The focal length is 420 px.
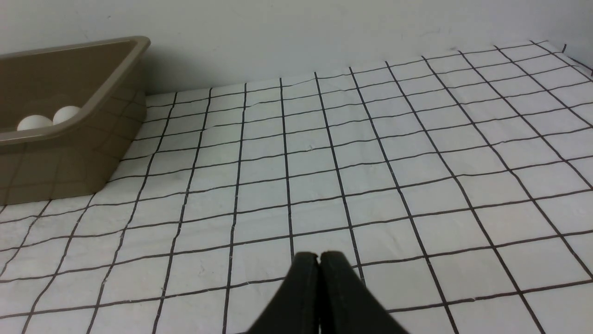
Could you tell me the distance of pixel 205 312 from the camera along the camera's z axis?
0.290 m

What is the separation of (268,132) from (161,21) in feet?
0.687

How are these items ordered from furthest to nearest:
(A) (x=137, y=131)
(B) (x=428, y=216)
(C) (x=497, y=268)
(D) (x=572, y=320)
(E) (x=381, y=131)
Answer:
(A) (x=137, y=131) → (E) (x=381, y=131) → (B) (x=428, y=216) → (C) (x=497, y=268) → (D) (x=572, y=320)

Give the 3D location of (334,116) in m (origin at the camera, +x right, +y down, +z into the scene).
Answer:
(0.033, -0.067, 0.478)

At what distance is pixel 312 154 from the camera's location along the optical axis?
424 millimetres

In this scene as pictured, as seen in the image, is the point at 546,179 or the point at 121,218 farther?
the point at 121,218

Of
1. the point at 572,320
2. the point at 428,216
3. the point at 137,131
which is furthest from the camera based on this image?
the point at 137,131

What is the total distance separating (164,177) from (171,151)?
4.5cm

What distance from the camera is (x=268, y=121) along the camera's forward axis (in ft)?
1.605

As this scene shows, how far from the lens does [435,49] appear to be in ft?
1.864

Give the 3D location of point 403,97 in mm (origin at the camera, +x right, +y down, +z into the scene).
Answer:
(115, -90, 491)

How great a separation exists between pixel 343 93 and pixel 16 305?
0.389 metres

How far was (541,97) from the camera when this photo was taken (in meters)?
0.450

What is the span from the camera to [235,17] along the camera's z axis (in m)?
0.530

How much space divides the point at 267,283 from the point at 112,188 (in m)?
0.214

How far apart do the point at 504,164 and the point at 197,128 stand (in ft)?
1.095

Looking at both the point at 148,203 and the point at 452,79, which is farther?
the point at 452,79

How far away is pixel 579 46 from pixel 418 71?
23.5 cm

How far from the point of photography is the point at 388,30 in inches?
21.61

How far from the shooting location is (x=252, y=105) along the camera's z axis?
1.730 ft

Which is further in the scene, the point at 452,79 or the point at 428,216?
the point at 452,79

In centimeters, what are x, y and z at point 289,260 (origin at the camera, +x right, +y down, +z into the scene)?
(-1.2, 6.5, 31.7)

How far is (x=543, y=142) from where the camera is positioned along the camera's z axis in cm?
38.8
